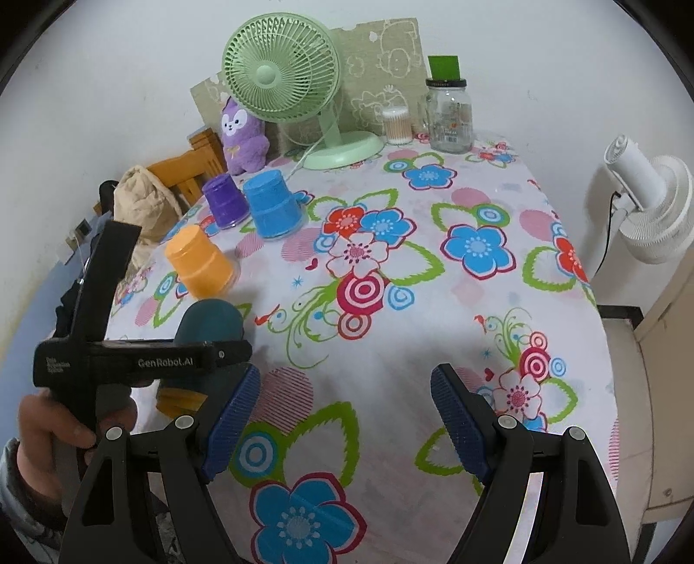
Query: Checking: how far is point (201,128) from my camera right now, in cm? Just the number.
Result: 57.6
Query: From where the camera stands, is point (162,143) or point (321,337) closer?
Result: point (321,337)
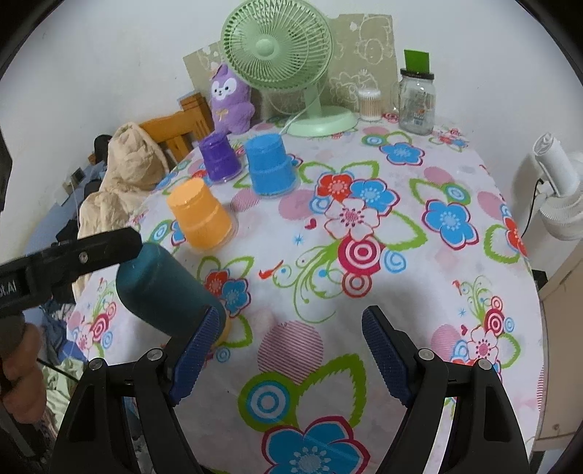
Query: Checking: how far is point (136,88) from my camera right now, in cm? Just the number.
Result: 53.4
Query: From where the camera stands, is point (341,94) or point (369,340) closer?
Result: point (369,340)
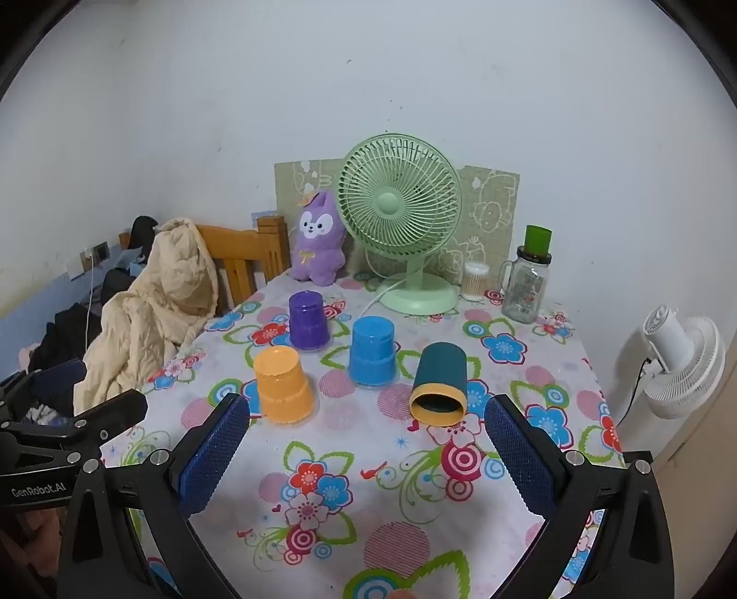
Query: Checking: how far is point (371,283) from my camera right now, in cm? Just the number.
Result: 66.2
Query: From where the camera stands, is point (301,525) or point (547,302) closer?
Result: point (301,525)
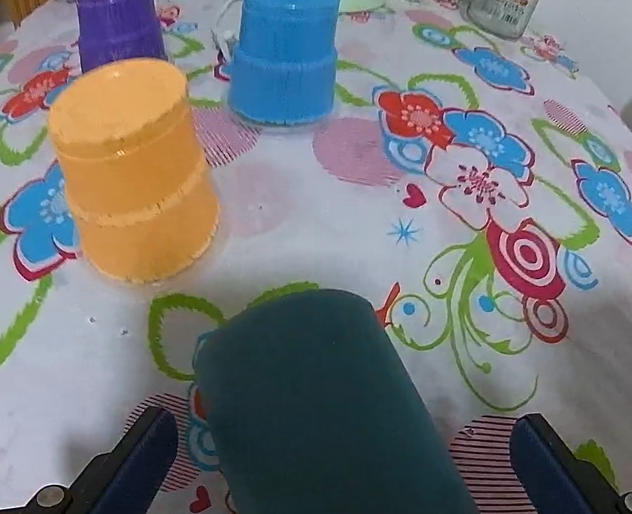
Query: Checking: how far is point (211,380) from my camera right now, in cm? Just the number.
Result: 11.4
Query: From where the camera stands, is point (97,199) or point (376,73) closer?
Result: point (97,199)
